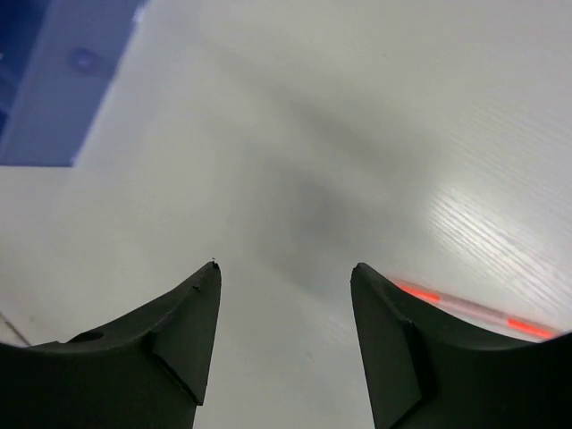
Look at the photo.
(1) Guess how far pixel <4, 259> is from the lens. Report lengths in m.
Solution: ~0.413 m
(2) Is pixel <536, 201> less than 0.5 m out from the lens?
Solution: Yes
